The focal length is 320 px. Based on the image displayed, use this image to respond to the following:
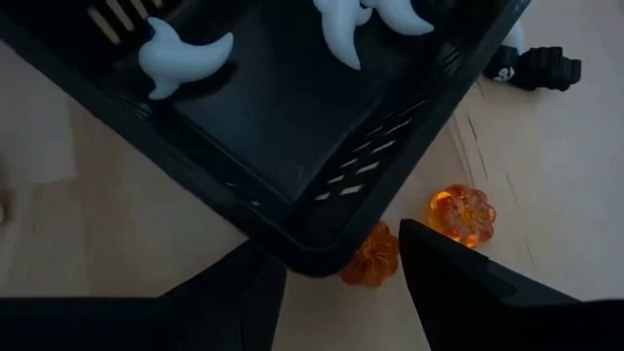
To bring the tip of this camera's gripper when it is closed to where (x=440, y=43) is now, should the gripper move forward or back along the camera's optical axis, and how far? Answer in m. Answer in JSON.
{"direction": "forward", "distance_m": 0.021}

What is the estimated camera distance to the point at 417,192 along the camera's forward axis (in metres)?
0.121

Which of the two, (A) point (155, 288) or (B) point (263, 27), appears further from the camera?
(B) point (263, 27)

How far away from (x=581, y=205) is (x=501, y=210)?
1.49 inches

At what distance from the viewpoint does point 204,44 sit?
4.78 inches

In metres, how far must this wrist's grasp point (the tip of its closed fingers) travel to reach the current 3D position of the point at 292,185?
0.024

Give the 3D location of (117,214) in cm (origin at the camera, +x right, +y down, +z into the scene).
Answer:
(-6.4, 1.2, 10.4)

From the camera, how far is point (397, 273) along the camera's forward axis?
0.113 meters

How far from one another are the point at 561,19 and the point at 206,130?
175 mm

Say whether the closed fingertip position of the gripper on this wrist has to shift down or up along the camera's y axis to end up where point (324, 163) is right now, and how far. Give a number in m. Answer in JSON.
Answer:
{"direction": "up", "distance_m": 0.024}

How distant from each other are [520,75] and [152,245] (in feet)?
0.517

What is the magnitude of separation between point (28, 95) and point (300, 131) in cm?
9.5

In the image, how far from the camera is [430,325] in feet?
0.274

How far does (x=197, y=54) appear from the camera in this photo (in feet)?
0.372

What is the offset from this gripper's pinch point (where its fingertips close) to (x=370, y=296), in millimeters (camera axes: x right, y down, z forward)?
(9, 23, 0)

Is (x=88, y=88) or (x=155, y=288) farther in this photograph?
(x=155, y=288)

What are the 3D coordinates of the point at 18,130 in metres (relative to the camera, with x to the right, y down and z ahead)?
(-0.099, -0.016, 0.105)

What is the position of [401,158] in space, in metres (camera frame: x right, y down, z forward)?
(0.020, -0.004, 0.071)

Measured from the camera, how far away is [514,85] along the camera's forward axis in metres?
0.140

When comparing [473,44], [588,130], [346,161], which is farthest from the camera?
[588,130]

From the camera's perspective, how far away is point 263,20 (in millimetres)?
127

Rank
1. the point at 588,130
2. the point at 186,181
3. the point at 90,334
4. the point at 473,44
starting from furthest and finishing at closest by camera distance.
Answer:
the point at 588,130
the point at 473,44
the point at 186,181
the point at 90,334

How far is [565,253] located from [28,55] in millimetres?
179

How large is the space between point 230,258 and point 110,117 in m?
0.039

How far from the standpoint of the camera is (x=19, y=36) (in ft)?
0.219

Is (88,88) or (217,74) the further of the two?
(217,74)

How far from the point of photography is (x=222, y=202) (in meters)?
0.063
